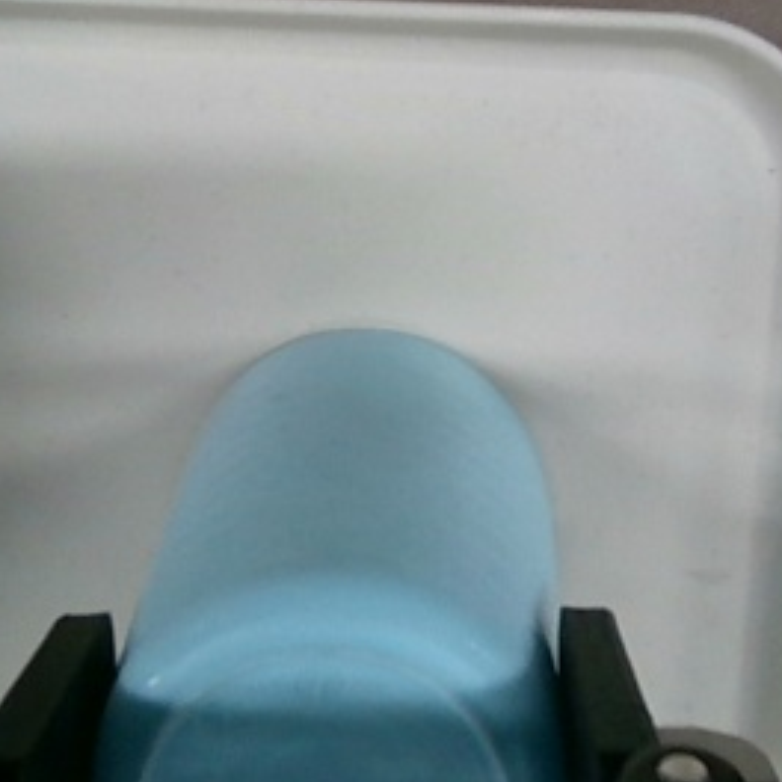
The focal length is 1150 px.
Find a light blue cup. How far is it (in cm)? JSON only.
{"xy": [330, 647], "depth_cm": 12.7}
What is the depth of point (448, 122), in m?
0.20
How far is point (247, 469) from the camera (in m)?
0.16
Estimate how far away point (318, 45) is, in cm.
20.2
